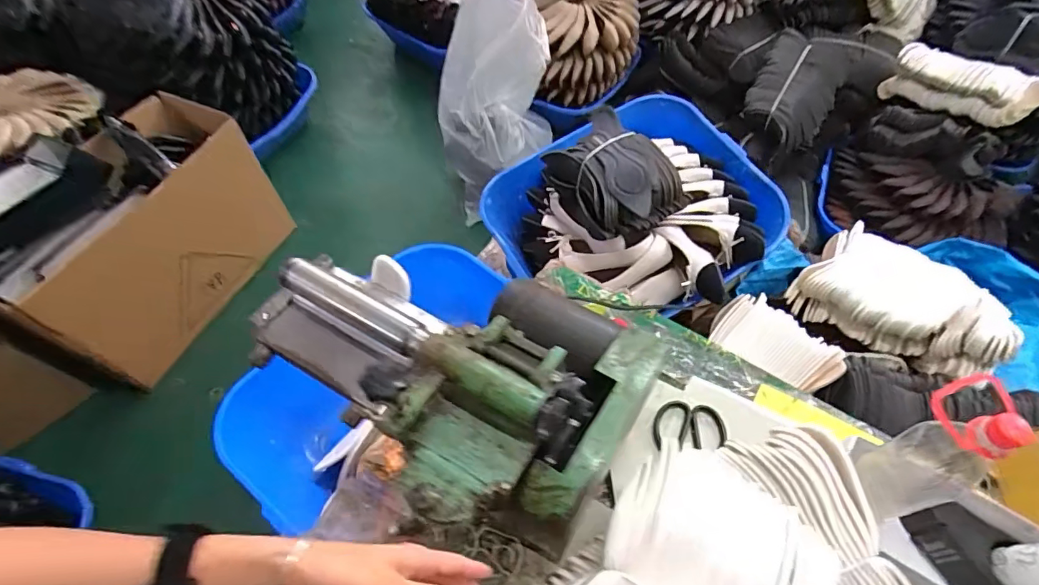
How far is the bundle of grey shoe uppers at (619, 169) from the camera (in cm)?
100.1
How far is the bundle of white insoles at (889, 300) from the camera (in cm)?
104.3
